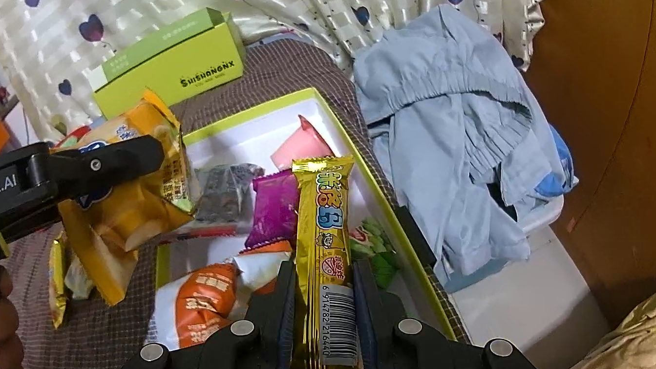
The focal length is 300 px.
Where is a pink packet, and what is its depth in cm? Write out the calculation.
Location: (300, 147)
Edges: (276, 167), (319, 133)
Apparent size = sqrt((319 - 276)**2 + (167 - 133)**2) = 55 px
True size ~ 4.3 cm
Distance = focal length * true size / apparent size = 300 * 4.3 / 55 = 23.5 cm
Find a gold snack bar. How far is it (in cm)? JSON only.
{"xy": [324, 230], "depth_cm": 13.3}
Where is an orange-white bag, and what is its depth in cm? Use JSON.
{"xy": [202, 304], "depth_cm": 12.1}
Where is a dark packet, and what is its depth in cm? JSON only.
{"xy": [226, 191], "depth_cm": 20.5}
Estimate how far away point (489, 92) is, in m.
0.398
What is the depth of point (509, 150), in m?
0.394
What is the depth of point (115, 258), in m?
0.113
